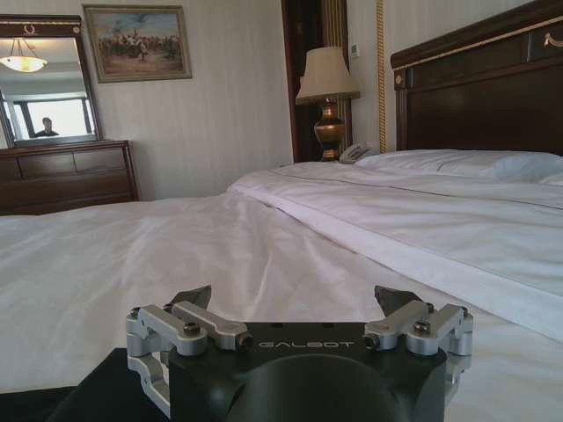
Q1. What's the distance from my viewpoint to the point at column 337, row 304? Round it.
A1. Its depth is about 0.4 meters.

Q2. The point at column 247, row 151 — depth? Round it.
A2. 3.5 meters from the camera.

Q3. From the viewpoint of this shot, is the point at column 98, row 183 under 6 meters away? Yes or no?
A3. Yes.

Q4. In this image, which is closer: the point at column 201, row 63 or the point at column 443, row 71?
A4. The closer one is the point at column 443, row 71.

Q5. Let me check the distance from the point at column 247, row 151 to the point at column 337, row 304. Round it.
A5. Somewhere around 3.2 meters.

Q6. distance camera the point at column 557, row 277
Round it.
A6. About 0.3 meters from the camera.

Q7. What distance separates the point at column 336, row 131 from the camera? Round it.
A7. Its depth is about 2.3 meters.

